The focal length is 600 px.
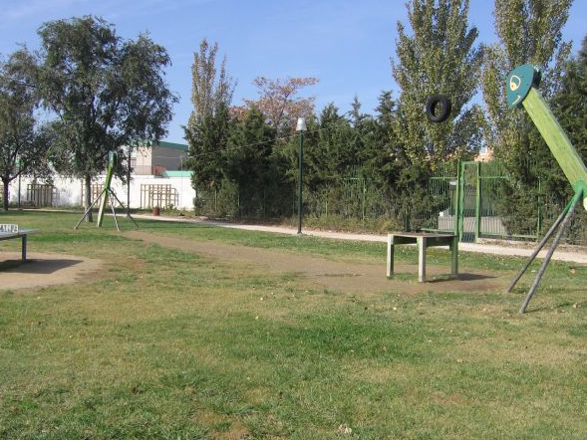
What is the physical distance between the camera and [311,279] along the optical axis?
10.6 metres

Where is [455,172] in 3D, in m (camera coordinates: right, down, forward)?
(5.63, -1.65, 21.00)

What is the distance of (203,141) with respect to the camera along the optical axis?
104 ft

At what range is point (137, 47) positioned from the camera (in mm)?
28222

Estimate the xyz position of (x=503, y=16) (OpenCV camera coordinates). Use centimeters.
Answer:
(849, -824, 2436)

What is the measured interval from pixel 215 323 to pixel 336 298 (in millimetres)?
2440

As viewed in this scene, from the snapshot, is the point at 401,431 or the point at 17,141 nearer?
the point at 401,431

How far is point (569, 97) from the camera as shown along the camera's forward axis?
58.8 feet

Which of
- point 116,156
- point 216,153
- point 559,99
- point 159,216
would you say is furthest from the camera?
point 159,216

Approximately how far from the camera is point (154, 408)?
13.0 ft

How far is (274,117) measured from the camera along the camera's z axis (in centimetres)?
5501

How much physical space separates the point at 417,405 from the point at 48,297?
5.64m

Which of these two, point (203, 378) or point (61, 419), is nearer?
point (61, 419)

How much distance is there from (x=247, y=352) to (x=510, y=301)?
4.67 meters

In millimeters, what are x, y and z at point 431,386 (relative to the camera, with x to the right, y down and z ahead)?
(1043, 1267, 4617)

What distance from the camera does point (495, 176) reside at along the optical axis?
19.6 meters

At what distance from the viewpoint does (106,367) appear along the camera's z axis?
189 inches

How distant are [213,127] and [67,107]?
24.4ft

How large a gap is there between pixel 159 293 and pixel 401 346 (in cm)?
407

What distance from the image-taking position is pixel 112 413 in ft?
12.6

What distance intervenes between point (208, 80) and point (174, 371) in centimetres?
4722

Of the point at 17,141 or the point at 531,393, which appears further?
the point at 17,141

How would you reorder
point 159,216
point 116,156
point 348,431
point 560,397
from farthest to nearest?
point 159,216 > point 116,156 > point 560,397 > point 348,431
